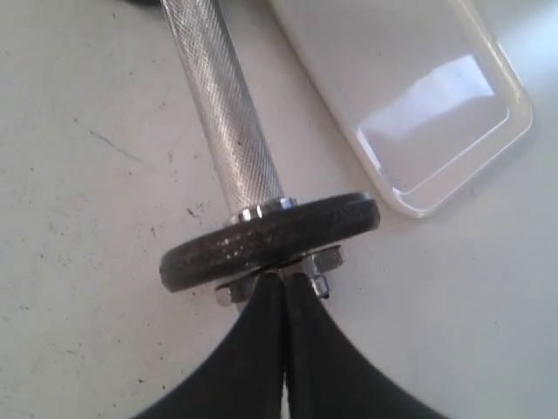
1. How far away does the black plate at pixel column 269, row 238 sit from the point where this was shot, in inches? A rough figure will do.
The depth is 5 in.
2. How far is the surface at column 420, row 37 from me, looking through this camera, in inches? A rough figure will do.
It's roughly 13 in from the lens.
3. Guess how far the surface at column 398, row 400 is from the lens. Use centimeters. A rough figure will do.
Estimated at 6 cm.
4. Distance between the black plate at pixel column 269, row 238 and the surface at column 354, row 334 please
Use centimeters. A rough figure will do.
About 13 cm, straight-line.
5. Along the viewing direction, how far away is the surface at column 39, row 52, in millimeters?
It's about 207 mm away.
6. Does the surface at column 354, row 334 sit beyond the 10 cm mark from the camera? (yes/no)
yes
